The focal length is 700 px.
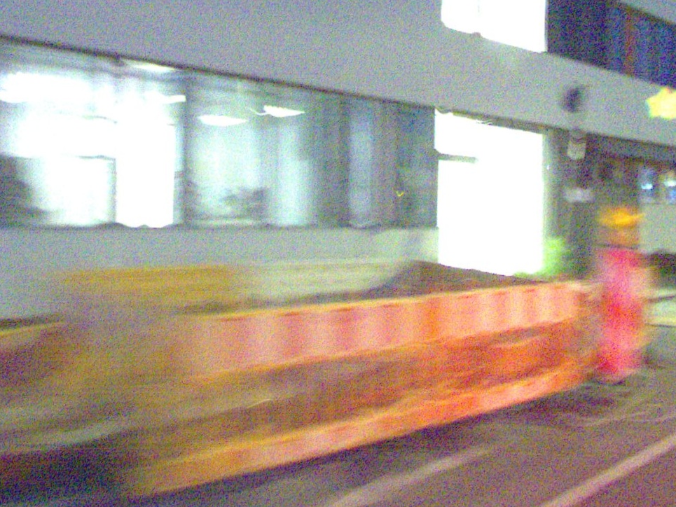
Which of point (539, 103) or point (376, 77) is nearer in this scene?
point (376, 77)

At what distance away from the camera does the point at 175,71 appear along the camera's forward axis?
33.6 ft

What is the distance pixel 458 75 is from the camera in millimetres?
14578

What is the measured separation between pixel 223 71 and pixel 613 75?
12370mm

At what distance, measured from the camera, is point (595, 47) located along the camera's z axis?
18859 mm

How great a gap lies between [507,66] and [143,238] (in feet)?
31.7

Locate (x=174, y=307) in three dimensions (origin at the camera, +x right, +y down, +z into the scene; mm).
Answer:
(-1382, 441, 5771)

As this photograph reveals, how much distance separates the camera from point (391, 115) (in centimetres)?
1338

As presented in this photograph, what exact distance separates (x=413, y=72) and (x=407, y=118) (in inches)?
37.2

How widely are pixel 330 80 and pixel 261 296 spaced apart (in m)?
6.39

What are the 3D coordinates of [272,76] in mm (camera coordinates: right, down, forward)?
(-1080, -2768, 11178)

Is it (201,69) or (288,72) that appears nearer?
(201,69)

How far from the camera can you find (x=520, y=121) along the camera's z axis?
16.2m

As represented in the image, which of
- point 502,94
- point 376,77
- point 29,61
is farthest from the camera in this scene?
point 502,94

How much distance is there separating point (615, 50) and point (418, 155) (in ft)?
26.2

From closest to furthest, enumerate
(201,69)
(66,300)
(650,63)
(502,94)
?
1. (66,300)
2. (201,69)
3. (502,94)
4. (650,63)

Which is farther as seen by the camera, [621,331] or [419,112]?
[419,112]

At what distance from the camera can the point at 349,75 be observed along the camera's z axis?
40.3 feet

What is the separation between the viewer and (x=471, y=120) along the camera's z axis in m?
15.0

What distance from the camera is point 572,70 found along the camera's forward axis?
58.1 feet

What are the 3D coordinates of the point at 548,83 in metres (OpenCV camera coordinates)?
(4.72, -3.77, 16.93)

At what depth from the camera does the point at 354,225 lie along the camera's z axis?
42.1 feet

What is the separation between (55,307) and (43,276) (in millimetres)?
4123
